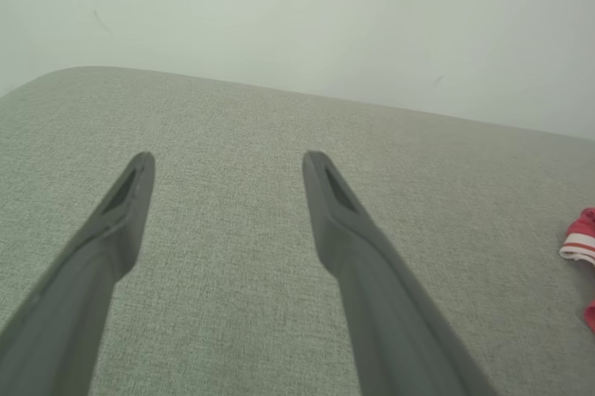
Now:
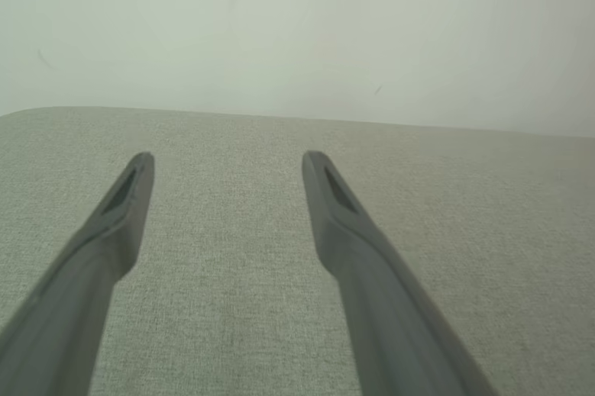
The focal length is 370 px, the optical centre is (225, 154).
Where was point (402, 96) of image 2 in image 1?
[467, 89]
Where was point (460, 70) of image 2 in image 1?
[535, 67]
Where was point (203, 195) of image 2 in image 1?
[257, 168]
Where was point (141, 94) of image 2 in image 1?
[192, 62]
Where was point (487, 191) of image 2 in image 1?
[562, 198]
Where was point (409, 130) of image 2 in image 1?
[475, 125]
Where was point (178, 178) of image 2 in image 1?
[231, 147]
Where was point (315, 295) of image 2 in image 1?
hidden
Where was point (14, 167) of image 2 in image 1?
[68, 120]
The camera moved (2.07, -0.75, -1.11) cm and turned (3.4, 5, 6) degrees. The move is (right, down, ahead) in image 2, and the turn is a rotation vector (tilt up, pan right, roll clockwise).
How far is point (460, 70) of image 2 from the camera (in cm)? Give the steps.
Same point in image 1: (535, 67)
Lens distortion: too large to triangulate
Depth by eye ≈ 64.5 cm
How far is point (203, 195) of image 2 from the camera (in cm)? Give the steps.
Same point in image 1: (257, 168)
Lens distortion: small
Without the rotation = (257, 168) rotated by (-3.4, -5, -6) degrees = (227, 188)
Shift in x = 227 − 203 = 24 px
Pixels from centre = 227 − 225 = 2 px
Depth = (focal length × move right − pixels from centre × move ahead) ÷ shift = (370 × 2.07 − 2 × (-1.11)) ÷ 24 = (765.9 − (-2.22)) ÷ 24 = 768.12 ÷ 24 = 32.0 cm
